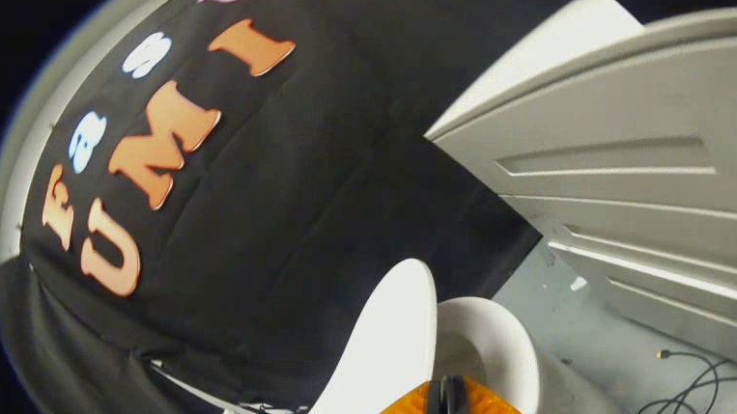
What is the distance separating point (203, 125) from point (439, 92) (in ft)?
2.527

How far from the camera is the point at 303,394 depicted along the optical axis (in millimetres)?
1099

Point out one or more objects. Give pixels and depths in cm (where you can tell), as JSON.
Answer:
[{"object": "pale panelled door", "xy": [687, 185]}, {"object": "black cloth wall", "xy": [281, 215], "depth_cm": 94.4}, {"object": "bowl", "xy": [498, 349]}, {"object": "grey floor", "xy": [581, 321]}]

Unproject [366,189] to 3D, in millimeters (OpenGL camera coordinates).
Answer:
(-7, 62, -960)

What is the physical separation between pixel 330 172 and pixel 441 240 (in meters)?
0.447

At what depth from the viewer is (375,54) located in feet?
2.881

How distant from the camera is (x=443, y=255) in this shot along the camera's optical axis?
103.0 centimetres

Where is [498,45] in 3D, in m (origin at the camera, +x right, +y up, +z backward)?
(0.383, 0.648, -0.848)

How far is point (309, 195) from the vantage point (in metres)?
0.945

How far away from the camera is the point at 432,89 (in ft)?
3.005

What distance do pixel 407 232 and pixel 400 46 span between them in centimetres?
70.5

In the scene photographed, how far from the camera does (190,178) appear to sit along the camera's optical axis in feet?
2.916

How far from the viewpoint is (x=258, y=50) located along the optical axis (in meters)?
0.847

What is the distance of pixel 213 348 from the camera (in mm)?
999

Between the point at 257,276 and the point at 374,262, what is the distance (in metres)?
0.401
